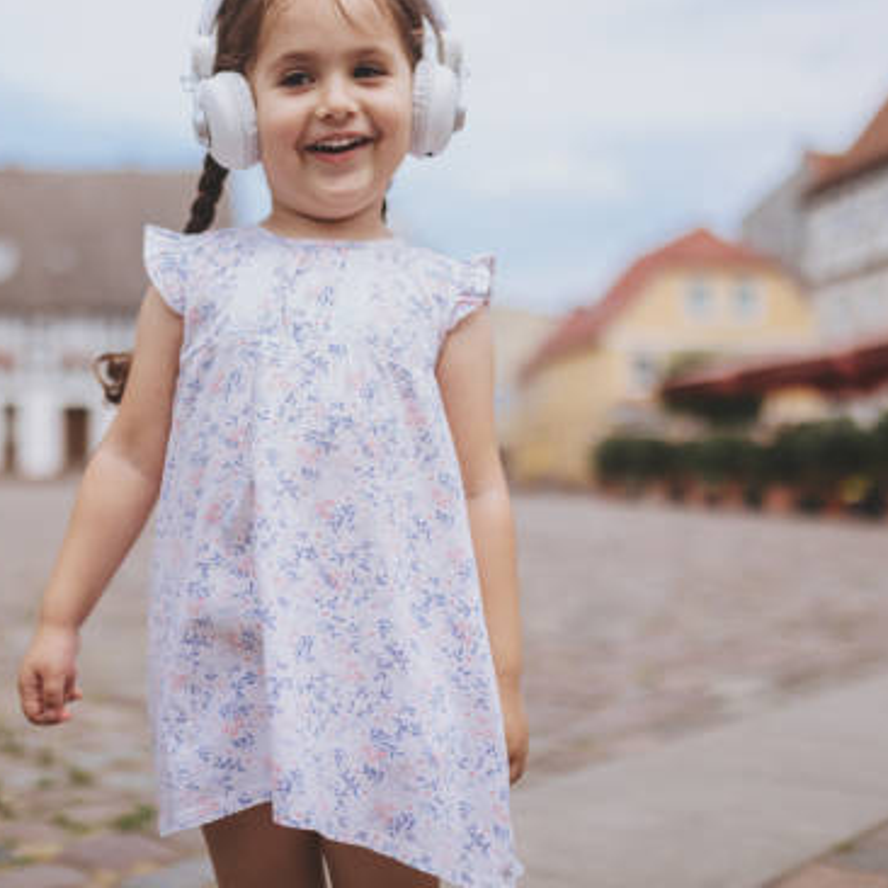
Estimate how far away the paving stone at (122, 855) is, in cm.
303.1
